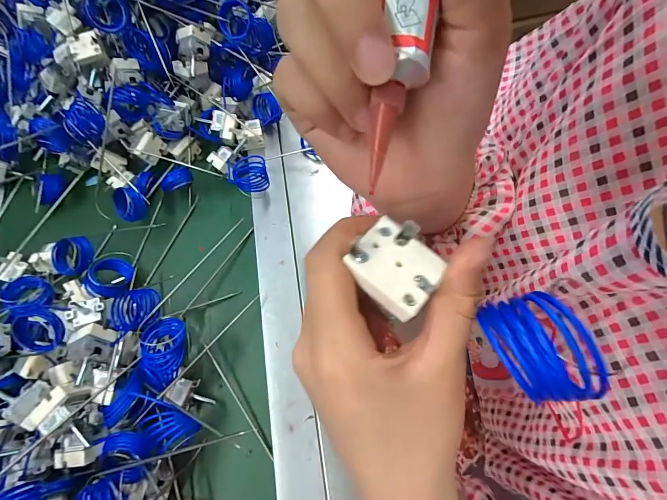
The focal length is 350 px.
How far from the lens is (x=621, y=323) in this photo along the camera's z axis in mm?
167

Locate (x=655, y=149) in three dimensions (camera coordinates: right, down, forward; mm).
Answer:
(146, -46, 157)

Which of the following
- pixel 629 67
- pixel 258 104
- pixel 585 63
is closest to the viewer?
pixel 629 67

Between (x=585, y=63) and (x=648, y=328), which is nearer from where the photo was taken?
(x=648, y=328)

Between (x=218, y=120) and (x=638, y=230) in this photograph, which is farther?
(x=218, y=120)

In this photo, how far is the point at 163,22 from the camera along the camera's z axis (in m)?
0.46

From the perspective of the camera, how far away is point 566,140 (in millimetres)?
181

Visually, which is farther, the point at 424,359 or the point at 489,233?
the point at 489,233

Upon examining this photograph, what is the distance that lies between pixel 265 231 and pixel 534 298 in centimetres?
35.9

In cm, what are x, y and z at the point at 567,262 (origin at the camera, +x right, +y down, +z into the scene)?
(10.2, 0.5, 15.1)

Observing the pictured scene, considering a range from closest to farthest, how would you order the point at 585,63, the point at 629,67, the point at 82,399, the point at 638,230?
the point at 638,230 < the point at 629,67 < the point at 585,63 < the point at 82,399

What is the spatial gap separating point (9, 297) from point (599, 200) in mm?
514

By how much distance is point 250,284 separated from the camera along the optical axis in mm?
448

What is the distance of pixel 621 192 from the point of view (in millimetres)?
169

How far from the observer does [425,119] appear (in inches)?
5.02

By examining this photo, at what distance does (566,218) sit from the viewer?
0.615 feet

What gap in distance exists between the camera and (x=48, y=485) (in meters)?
0.31

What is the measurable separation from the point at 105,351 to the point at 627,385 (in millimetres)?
411

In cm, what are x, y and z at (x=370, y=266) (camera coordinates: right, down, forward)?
(1.5, 0.7, 13.9)

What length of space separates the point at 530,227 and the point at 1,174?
0.62 m

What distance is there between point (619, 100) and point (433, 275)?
0.410 ft

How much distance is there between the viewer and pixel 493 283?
0.781ft

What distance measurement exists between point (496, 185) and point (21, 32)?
584mm
